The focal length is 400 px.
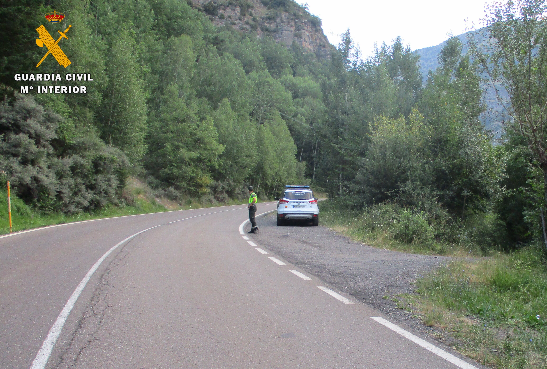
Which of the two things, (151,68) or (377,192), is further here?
(151,68)

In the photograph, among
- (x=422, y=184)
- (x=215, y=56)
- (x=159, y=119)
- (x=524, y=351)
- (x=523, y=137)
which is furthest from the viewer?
(x=215, y=56)

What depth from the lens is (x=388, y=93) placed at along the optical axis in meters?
35.0

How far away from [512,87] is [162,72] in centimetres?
4390

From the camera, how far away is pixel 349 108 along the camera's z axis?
34812 millimetres

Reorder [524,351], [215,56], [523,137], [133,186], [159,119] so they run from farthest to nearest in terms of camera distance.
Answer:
[215,56] > [159,119] > [133,186] > [523,137] > [524,351]

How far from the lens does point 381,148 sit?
68.8 feet

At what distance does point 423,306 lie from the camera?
5691 mm

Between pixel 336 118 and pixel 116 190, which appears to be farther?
pixel 336 118

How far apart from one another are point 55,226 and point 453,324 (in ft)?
54.4

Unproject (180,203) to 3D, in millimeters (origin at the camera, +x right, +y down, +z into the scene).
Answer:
(-9154, 1861, 39094)

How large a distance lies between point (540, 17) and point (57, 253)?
1350 cm

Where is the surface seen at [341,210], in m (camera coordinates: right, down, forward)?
(4.31, 1.63, 25.41)

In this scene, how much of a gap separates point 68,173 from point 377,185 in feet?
54.8

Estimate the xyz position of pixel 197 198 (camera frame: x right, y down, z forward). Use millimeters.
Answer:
(-8116, 1483, 42781)

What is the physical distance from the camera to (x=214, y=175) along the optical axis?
4928cm

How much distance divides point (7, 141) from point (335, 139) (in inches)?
927

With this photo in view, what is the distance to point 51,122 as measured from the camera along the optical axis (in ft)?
68.8

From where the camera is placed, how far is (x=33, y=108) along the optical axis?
1992 centimetres

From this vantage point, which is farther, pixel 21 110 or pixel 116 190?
pixel 116 190

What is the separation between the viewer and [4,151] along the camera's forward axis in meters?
18.7

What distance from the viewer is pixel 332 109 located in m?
36.6

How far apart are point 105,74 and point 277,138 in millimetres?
39229
